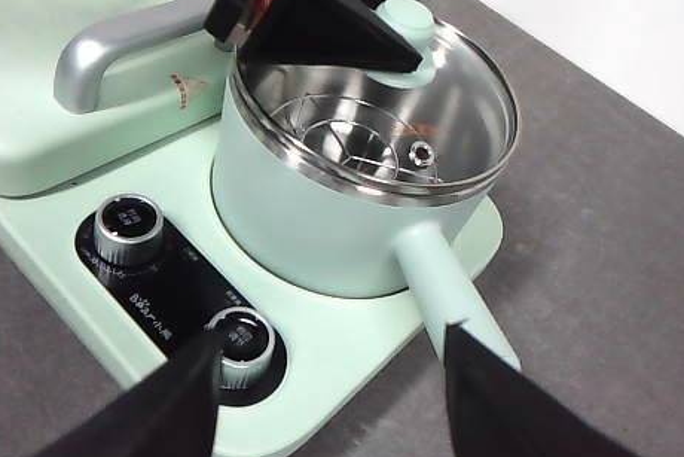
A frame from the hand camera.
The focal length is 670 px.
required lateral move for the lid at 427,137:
Right.
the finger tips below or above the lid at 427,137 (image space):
Below.
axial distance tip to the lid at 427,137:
0.28 m.
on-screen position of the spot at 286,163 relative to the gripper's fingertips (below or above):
Above.
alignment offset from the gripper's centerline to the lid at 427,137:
Right by 0.06 m, then down by 0.04 m.
